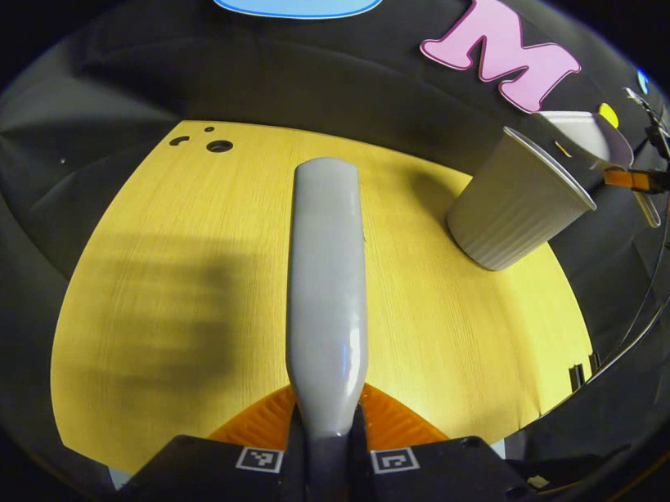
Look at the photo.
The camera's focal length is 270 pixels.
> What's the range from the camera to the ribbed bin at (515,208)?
approx. 13.0 inches
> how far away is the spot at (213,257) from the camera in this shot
approx. 11.6 inches
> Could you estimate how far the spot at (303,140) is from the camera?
approx. 20.3 inches
